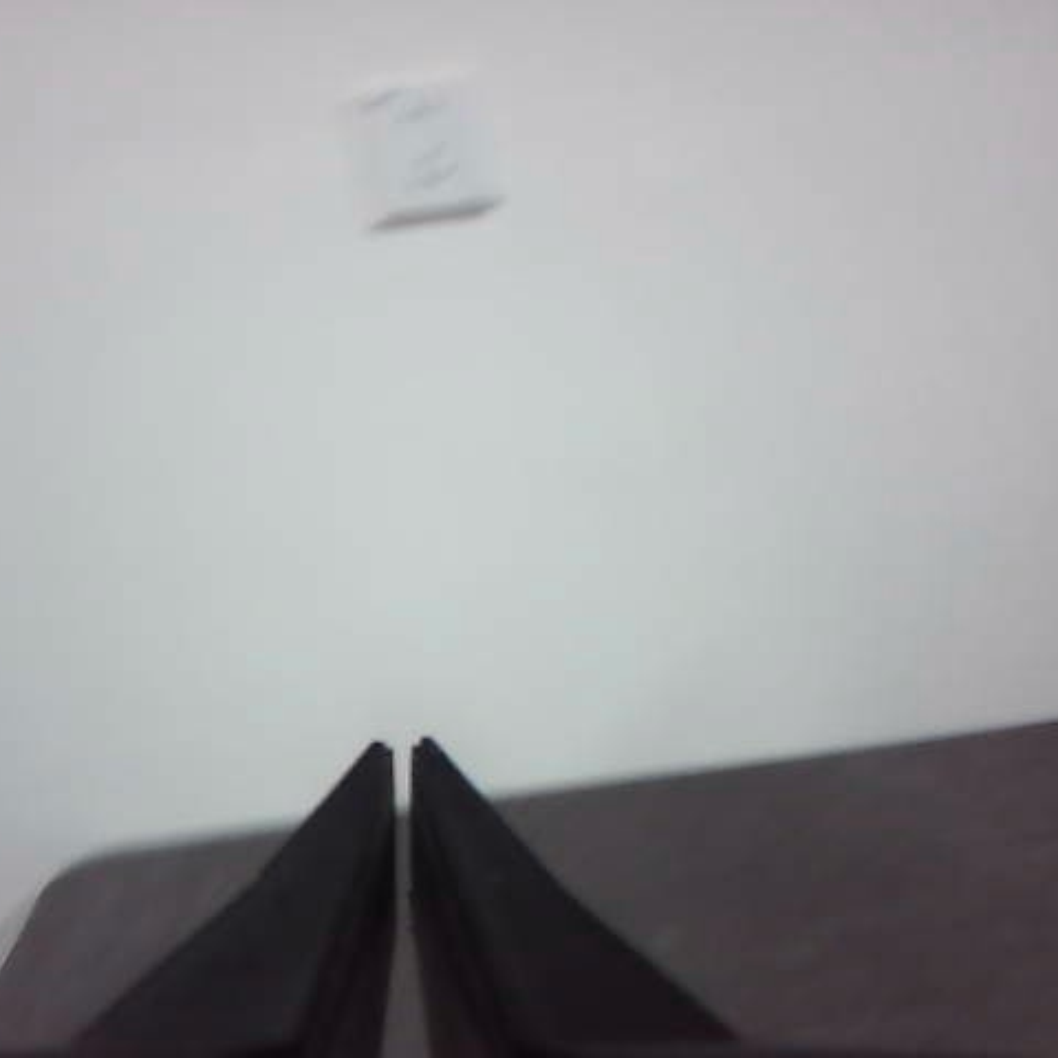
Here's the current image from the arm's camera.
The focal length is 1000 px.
<question>What would you say the width of the wall socket at <428, 148> is?
a) 6.2 inches b) 4.0 inches</question>
<answer>b) 4.0 inches</answer>
